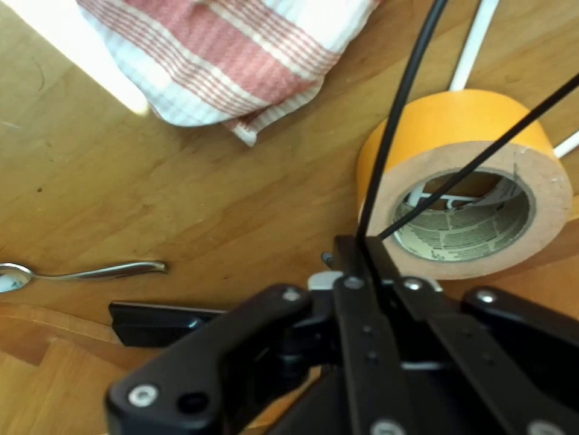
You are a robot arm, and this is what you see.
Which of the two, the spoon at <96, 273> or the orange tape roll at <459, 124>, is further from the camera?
spoon

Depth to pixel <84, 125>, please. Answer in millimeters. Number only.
302

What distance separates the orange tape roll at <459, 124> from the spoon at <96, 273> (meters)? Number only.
0.346

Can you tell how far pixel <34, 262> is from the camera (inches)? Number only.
16.8

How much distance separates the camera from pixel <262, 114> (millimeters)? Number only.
273

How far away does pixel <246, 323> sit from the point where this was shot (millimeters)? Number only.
107

